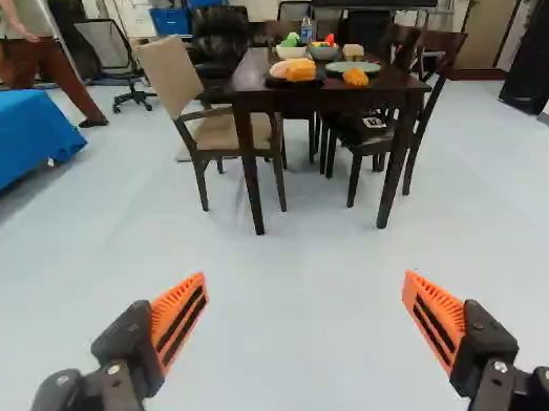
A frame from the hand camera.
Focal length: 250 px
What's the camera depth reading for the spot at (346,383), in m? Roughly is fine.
0.8 m
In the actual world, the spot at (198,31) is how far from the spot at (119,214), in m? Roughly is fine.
3.0 m
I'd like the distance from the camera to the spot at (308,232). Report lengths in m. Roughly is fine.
1.4 m
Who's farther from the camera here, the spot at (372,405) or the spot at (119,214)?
The spot at (119,214)
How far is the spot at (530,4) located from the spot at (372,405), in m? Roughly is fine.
6.5 m
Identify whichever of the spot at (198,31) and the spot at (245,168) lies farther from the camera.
The spot at (198,31)
